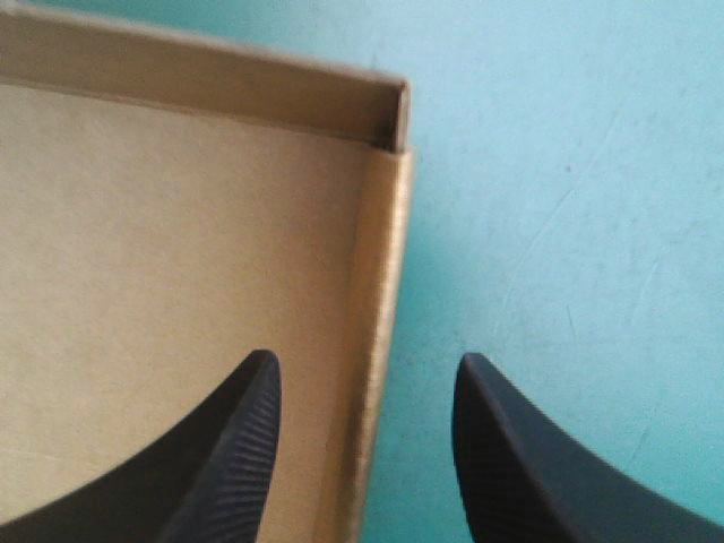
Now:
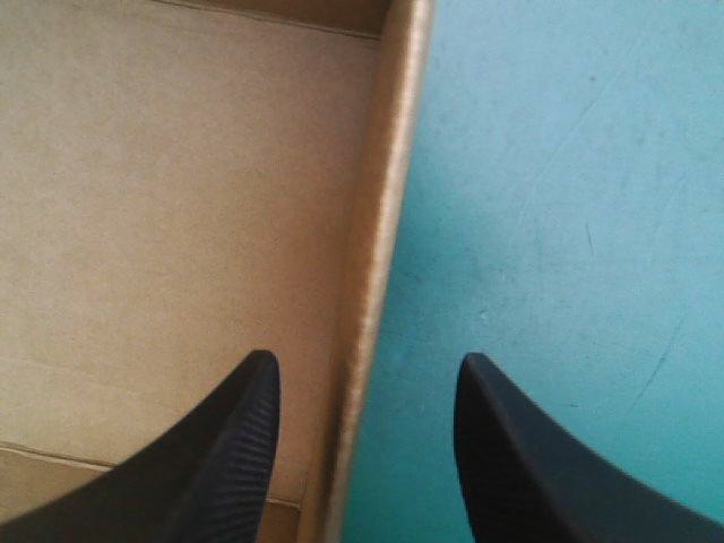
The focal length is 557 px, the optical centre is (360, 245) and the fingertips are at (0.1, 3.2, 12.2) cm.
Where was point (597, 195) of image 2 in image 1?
[576, 278]
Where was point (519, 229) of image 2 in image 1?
[504, 312]
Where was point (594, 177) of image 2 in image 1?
[572, 261]
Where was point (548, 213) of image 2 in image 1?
[530, 296]
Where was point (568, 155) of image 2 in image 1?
[547, 241]
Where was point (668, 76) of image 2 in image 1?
[639, 164]
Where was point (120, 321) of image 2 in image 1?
[122, 412]
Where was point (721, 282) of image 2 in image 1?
[695, 359]
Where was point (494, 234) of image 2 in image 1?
[481, 318]
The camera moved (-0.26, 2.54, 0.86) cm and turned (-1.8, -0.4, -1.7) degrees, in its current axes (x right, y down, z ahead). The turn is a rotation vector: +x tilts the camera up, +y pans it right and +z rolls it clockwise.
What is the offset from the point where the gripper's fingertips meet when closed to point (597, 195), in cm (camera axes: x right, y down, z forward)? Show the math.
Match in image 1: (576, 278)
Lens distortion: small
With the camera's turn undone = (576, 278) rotated by (1.8, 0.4, 1.7) degrees = (579, 267)
Parallax in y = 267 - 195 = 72 px
Pixels from centre = 267 - 245 = 22 px
Depth = (focal length * move down - pixels from centre * move ahead) / parallax = (557 * 2.54 - 22 * 0.86) / 72 = (1414.78 - 18.92) / 72 = 1395.86 / 72 = 19.4 cm
Right of the camera = (x - centre x) * depth / focal length = (597 - 360) * 19.4 / 557 = 8.3 cm
Down from the camera = (y - centre y) * depth / focal length = (195 - 245) * 19.4 / 557 = -1.7 cm
Offset = (right, down, depth) - fingertips = (8.3, -1.7, 19.4) - (0.1, 3.2, 12.2) = (8.2, -4.9, 7.2) cm
Is that point where the fingertips would close? no
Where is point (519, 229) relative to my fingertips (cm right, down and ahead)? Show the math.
Match in image 1: (504, 312)
Lens distortion: small
With the camera's turn undone = (504, 312) rotated by (1.8, 0.4, 1.7) degrees = (506, 299)
Parallax in y = 299 - 229 = 70 px
Pixels from centre = 299 - 245 = 54 px
Depth = (focal length * move down - pixels from centre * move ahead) / parallax = (557 * 2.54 - 54 * 0.86) / 70 = (1414.78 - 46.44) / 70 = 1368.34 / 70 = 19.5 cm
Right of the camera = (x - centre x) * depth / focal length = (519 - 360) * 19.5 / 557 = 5.6 cm
Down from the camera = (y - centre y) * depth / focal length = (229 - 245) * 19.5 / 557 = -0.6 cm
Offset = (right, down, depth) - fingertips = (5.6, -0.6, 19.5) - (0.1, 3.2, 12.2) = (5.5, -3.8, 7.3) cm
Is that point where the fingertips would close? no
